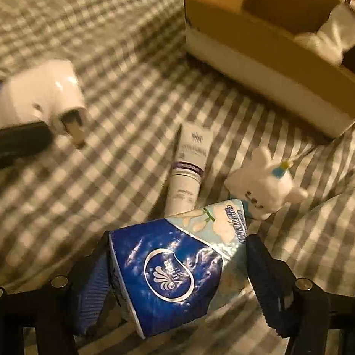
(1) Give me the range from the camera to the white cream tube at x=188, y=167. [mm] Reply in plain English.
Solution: The white cream tube at x=188, y=167 is at a depth of 202 mm.
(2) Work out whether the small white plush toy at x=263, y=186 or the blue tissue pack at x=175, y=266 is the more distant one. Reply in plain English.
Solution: Between the blue tissue pack at x=175, y=266 and the small white plush toy at x=263, y=186, the one that lies farther from the camera is the small white plush toy.
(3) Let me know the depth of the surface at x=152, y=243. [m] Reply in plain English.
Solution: The camera sees the surface at x=152, y=243 at a depth of 0.100 m.
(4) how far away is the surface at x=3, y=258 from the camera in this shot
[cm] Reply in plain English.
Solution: In camera coordinates, the surface at x=3, y=258 has a depth of 13.0 cm.
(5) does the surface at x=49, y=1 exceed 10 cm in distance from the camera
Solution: yes
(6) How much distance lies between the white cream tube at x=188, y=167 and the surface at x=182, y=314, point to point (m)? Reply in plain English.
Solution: A straight line from the white cream tube at x=188, y=167 to the surface at x=182, y=314 would be 0.130 m long.
